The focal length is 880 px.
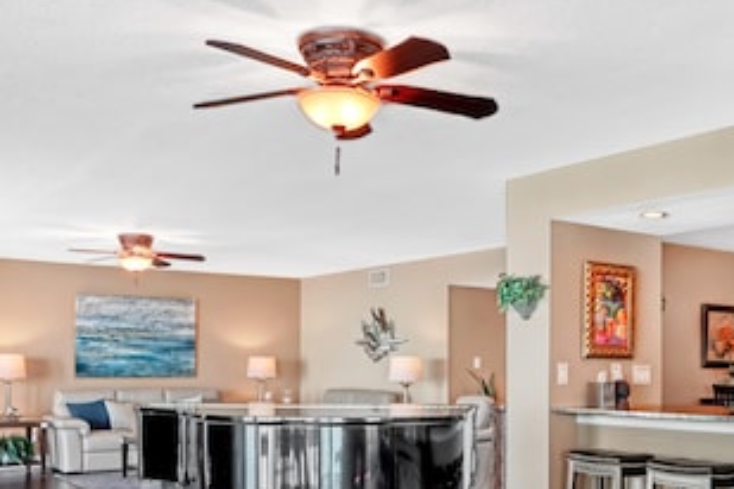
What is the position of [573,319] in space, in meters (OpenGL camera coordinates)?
(1.36, -0.49, -5.71)

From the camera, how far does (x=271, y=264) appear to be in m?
11.1

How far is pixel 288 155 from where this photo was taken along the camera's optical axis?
5.55 meters

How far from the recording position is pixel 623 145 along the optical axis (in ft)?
16.7

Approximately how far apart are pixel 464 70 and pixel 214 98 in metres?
1.24

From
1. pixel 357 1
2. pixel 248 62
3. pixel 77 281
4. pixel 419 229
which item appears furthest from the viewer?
pixel 77 281

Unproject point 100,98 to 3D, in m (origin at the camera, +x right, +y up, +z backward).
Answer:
(-1.27, 0.69, -4.42)

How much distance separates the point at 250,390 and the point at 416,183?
649 centimetres

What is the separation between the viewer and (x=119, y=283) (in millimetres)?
11093

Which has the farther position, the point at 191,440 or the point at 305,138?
the point at 305,138

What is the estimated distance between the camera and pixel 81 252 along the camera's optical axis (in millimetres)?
9696

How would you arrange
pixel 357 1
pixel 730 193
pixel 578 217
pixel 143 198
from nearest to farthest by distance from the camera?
pixel 357 1 < pixel 730 193 < pixel 578 217 < pixel 143 198

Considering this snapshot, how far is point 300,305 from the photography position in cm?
1253

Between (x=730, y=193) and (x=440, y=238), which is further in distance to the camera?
(x=440, y=238)

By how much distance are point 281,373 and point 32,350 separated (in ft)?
10.7

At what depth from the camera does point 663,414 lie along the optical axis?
5071 millimetres

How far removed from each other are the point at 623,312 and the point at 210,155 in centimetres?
294

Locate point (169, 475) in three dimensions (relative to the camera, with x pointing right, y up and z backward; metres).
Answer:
(-0.84, -0.99, -3.72)

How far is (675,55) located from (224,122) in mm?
2348

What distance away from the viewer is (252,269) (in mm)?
11578

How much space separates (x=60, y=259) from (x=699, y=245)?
709 centimetres

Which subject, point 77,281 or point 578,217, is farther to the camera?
point 77,281

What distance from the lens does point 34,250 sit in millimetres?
9818
